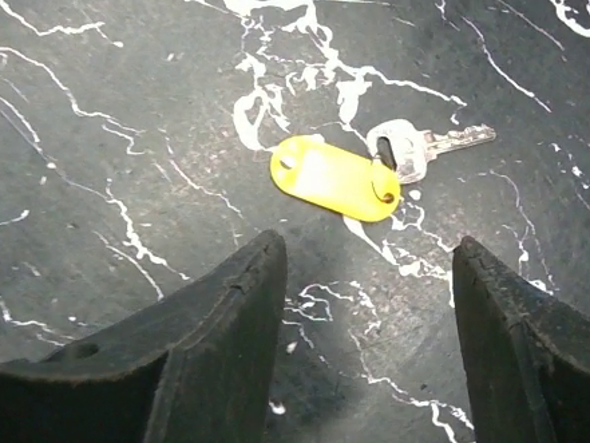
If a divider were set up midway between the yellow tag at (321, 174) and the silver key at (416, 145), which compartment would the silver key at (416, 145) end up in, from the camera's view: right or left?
right
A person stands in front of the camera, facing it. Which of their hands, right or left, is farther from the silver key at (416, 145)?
right
